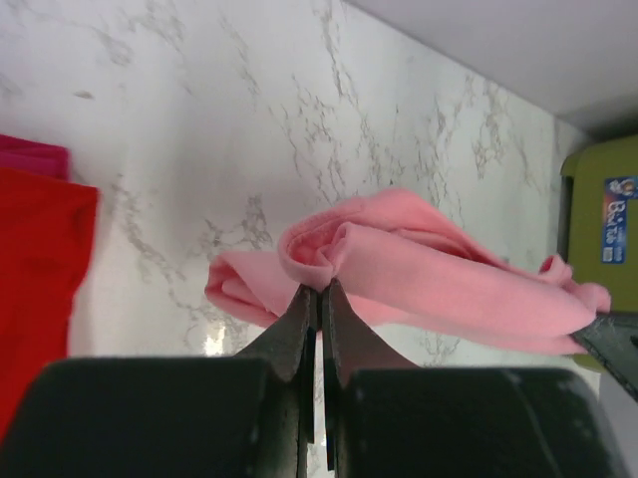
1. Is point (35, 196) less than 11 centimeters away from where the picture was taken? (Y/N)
N
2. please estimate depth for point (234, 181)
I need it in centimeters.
Approximately 34.4 centimeters.
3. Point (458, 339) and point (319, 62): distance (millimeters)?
approx 363 millimeters
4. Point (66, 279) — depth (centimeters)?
It's about 22.9 centimeters away.
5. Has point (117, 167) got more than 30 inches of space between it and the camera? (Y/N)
N
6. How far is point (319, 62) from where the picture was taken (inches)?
Depth: 15.3 inches.
